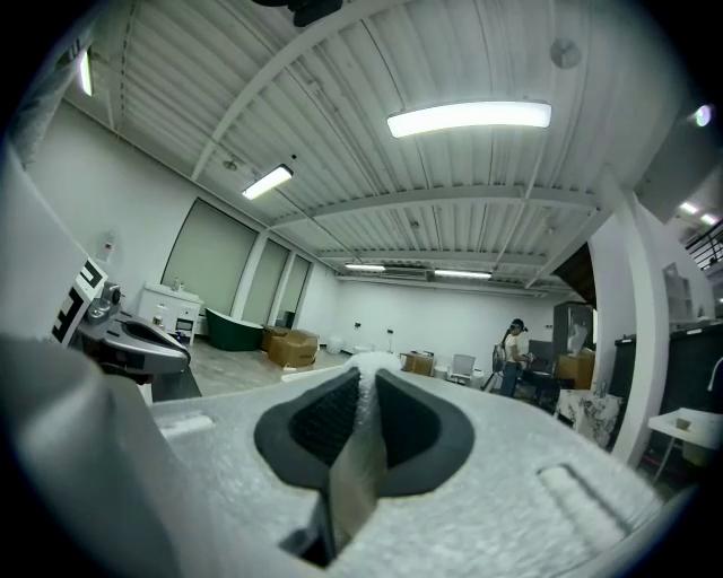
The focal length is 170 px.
How far into the scene is the surface at (301, 191), counting from the camera? 8.1 ft from the camera.
How do the surface at (447, 206) and the surface at (419, 315) compare, which is closer to the camera? The surface at (447, 206), by the look of it.
Would you say the surface at (481, 358) is behind the surface at (276, 381), depth-wise, from the camera's view? Yes or no? yes
